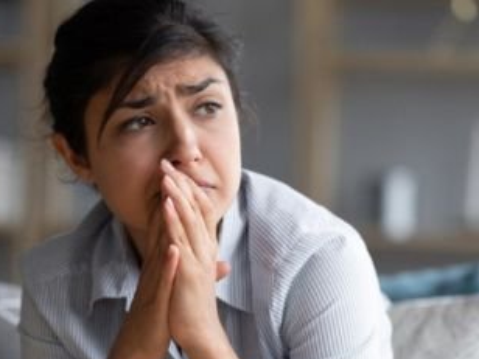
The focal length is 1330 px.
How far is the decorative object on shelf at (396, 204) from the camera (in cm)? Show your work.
Opposite edges: (399, 166), (397, 241)
Physical span: about 23.5 cm
Span in the image = sqrt((399 - 397)^2 + (241 - 166)^2) = 75 px
Distance from the camera = focal length * physical span / span in the image = 1330 * 23.5 / 75 = 416.7 cm
